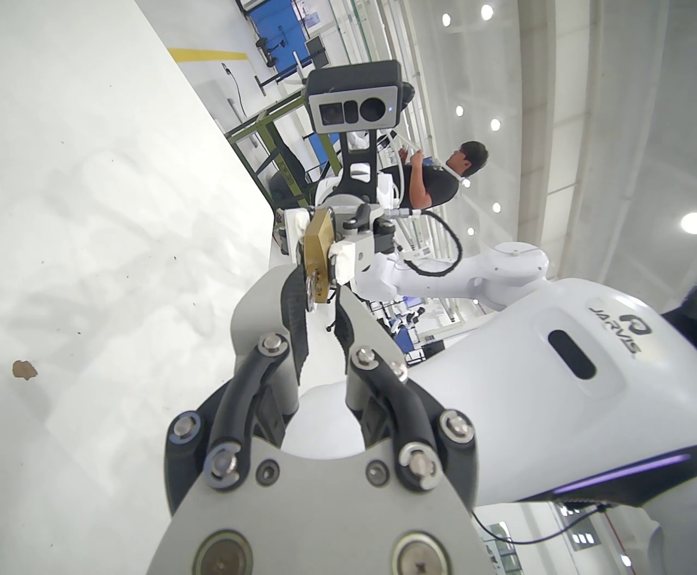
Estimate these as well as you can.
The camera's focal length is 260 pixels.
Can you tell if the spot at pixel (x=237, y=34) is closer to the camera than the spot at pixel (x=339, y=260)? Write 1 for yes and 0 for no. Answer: 0
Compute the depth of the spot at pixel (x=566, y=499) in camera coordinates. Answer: 0.29 metres
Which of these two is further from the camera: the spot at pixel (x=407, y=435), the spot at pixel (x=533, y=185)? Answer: The spot at pixel (x=533, y=185)
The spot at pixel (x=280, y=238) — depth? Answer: 2.38 metres
